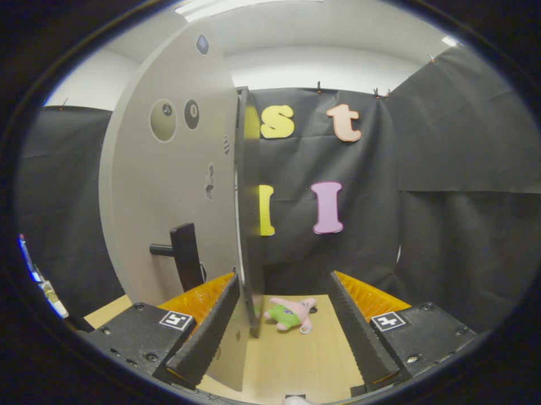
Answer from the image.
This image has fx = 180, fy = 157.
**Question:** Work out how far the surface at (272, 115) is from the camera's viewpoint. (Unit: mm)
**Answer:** 1002 millimetres.

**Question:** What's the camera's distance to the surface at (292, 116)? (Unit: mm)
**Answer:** 992 millimetres.

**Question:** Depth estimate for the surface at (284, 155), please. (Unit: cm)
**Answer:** 100 centimetres.

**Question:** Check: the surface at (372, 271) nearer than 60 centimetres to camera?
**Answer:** Nope.

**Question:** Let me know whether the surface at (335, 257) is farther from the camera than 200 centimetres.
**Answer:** Nope.

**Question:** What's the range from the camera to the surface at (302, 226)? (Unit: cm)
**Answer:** 99 centimetres.

